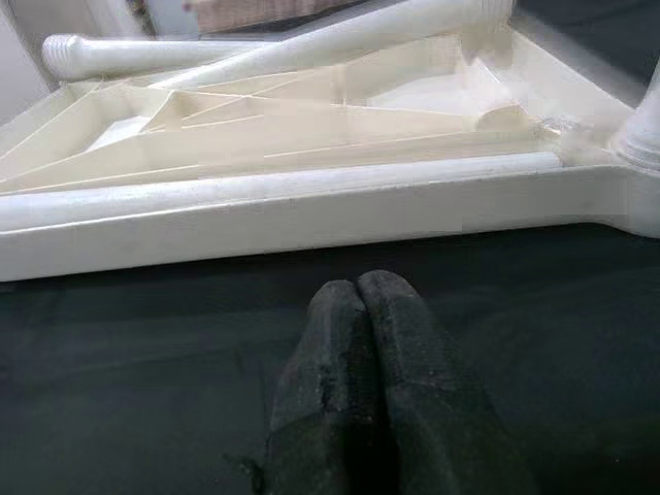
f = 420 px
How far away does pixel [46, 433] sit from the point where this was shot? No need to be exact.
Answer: 0.16 m
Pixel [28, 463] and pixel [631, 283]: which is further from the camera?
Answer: pixel [631, 283]
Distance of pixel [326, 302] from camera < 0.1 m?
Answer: yes
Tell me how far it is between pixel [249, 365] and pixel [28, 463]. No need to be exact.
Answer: 0.09 m
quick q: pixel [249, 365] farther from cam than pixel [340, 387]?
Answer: yes
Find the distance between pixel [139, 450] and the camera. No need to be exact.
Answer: 0.15 m
